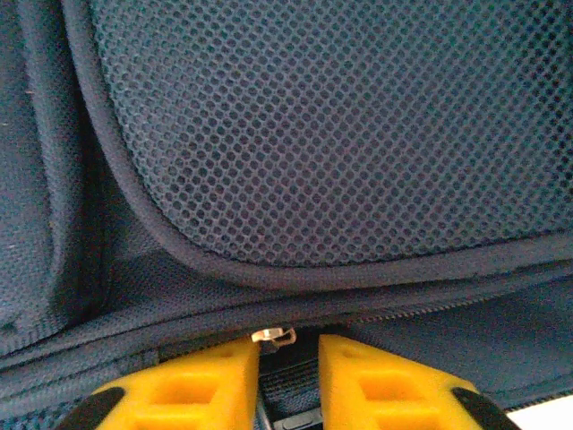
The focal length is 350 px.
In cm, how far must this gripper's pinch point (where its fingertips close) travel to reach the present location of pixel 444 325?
4.4

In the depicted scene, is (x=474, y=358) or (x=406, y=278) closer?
(x=406, y=278)

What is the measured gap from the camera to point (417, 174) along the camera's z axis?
7.2 cm

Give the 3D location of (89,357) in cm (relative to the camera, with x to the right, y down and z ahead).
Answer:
(-4.0, 2.8, 7.1)

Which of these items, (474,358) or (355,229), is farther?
(474,358)

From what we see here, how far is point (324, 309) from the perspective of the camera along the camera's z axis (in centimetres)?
7.4

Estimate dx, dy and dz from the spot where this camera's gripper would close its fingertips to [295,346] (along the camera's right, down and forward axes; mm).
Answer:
(2, -1, 1)

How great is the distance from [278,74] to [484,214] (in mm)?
51

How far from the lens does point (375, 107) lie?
7.2 centimetres

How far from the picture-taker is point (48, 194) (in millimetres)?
71

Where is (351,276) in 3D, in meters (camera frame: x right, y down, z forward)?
(0.013, 0.011, 0.069)

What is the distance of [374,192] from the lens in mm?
71

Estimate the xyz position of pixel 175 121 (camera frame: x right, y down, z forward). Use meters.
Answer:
(-0.021, -0.018, 0.067)

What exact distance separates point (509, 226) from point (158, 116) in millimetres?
75

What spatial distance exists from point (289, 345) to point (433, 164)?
0.058 meters

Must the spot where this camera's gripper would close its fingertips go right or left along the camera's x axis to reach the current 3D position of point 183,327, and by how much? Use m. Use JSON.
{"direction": "left", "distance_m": 0.022}

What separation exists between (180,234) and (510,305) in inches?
3.66

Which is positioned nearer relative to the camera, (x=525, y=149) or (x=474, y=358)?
(x=525, y=149)

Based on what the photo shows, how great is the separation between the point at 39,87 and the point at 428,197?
3.21 inches

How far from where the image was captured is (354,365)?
72 mm

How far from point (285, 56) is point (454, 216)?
0.047 metres

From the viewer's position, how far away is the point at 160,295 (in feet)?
0.250

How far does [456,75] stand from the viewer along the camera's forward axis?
0.244 ft

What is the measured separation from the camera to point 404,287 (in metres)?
0.076
